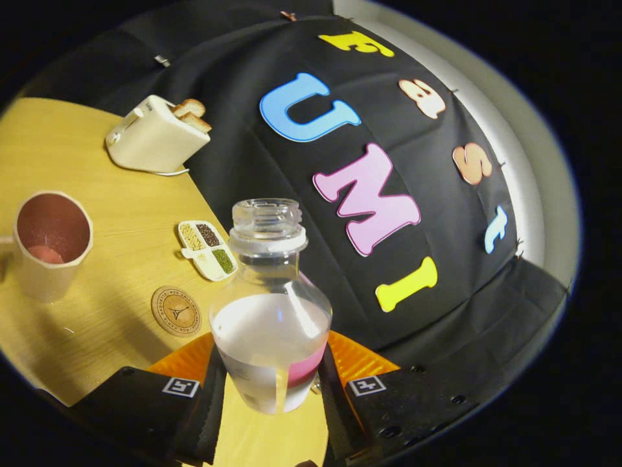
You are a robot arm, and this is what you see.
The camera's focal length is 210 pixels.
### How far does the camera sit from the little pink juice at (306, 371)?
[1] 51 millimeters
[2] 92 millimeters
2

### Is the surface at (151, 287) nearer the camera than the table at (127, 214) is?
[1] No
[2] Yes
2

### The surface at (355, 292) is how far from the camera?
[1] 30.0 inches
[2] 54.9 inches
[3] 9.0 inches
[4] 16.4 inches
1

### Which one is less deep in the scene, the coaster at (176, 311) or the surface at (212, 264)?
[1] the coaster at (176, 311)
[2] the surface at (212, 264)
1

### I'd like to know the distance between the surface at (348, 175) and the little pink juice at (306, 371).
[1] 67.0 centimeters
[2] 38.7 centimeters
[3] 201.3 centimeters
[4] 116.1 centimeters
1

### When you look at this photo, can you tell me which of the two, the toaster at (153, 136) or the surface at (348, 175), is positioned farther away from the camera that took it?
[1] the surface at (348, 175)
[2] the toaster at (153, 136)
1

